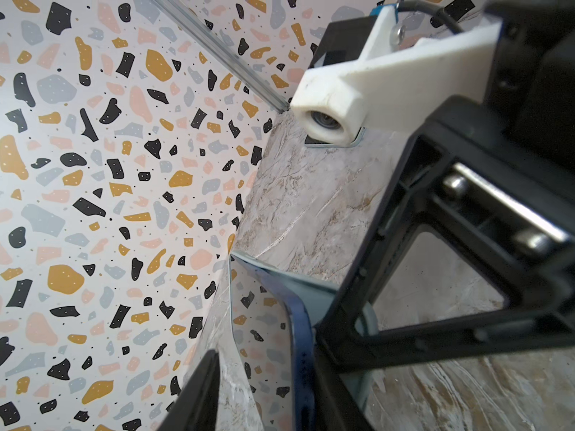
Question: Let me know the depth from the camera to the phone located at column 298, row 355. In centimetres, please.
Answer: Around 8.8 cm.

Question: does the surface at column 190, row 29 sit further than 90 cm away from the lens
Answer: No.

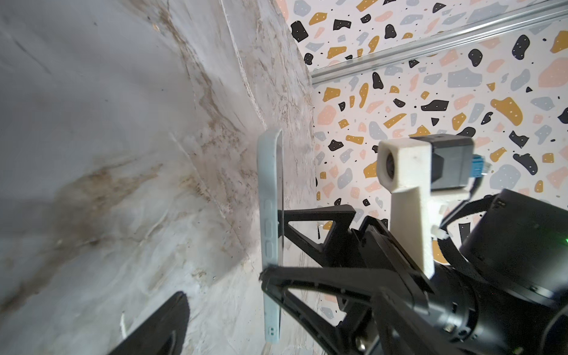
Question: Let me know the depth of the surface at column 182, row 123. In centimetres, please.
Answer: Around 15.9 cm.

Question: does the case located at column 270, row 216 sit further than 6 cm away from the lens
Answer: Yes.

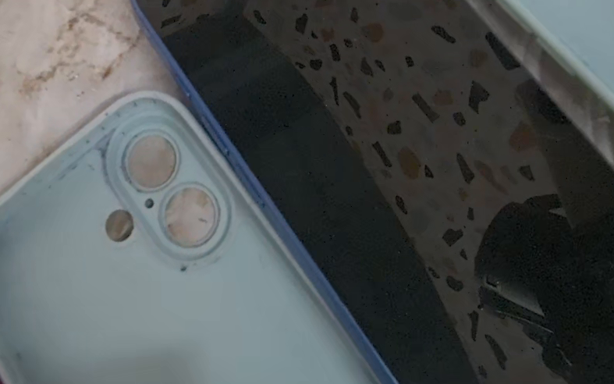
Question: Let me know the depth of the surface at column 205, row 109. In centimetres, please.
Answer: Around 13.4 cm.

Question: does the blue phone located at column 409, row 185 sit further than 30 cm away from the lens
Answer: No.

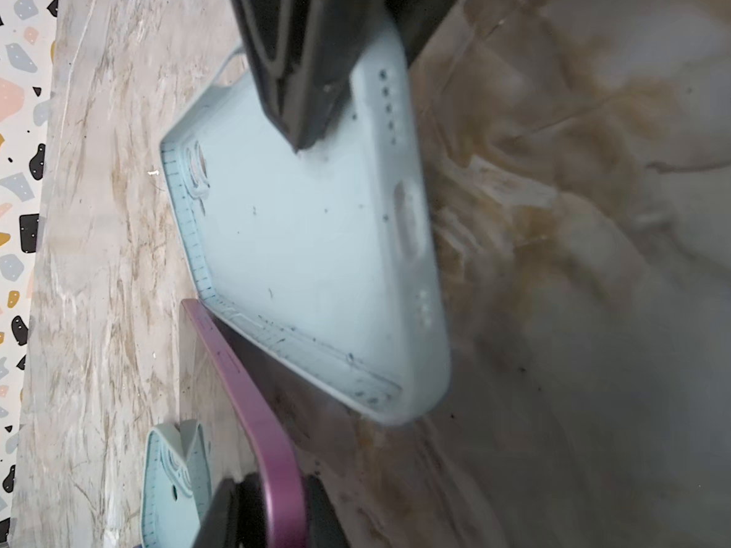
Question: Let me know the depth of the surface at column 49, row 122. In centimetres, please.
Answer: Around 47.4 cm.

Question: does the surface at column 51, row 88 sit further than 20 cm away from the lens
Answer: Yes.

